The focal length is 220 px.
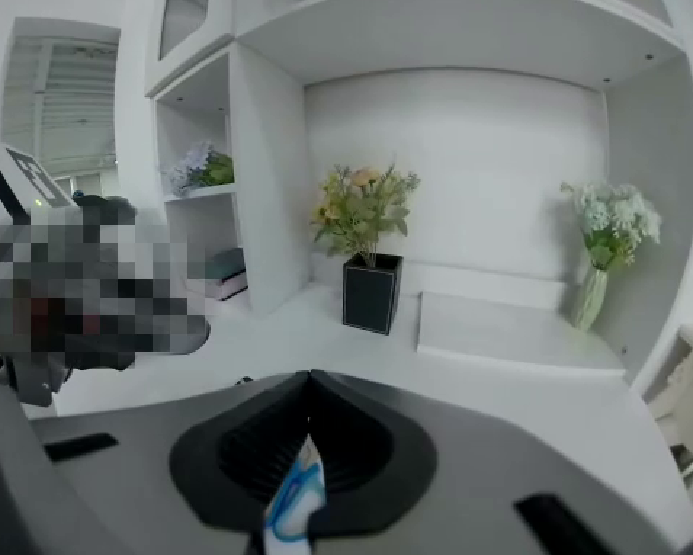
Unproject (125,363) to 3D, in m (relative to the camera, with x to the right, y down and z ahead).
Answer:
(-0.177, 0.076, 0.120)

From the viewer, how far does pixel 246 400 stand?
70 millimetres

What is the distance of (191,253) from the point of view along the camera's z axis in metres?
0.486

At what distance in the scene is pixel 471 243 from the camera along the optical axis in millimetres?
456

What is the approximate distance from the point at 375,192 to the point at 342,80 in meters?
0.290

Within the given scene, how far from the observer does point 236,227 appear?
2.052 ft

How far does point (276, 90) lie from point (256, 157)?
16.2cm

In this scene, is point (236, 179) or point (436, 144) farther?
point (436, 144)

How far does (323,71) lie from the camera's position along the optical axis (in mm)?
361

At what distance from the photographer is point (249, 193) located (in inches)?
12.94

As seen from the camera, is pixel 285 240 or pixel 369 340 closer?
pixel 369 340

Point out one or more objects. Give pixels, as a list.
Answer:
- vase (590,301)

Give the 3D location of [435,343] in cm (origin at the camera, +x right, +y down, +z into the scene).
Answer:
(14.2, 10.5, 34.0)

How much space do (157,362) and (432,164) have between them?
0.632 meters

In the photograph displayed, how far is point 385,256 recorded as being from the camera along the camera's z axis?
0.416 meters

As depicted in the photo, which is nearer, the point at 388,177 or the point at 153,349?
the point at 153,349

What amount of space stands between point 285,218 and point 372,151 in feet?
0.801

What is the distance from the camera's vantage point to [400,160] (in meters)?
0.438
